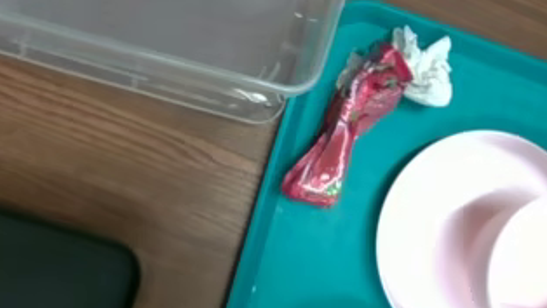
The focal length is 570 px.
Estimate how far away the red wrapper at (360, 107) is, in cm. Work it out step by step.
Physical size ≈ 13.2 cm
Endpoints: (302, 201), (396, 51)
Size in pixels = √((396 − 302)² + (201 − 51)²) = 177 px
Distance = focal length × physical size ÷ size in pixels = 570 × 13.2 ÷ 177 = 42.5 cm
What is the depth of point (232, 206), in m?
0.449
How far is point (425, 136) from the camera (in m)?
0.472
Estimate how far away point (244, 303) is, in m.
0.444
